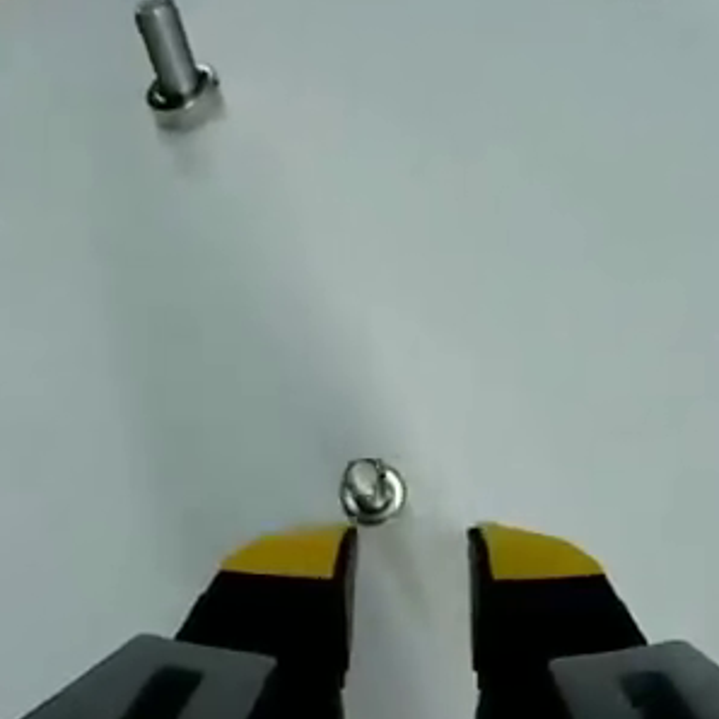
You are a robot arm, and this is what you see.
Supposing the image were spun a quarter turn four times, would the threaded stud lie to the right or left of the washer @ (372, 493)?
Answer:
Left
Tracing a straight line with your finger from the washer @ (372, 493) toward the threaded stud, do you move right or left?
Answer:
Left
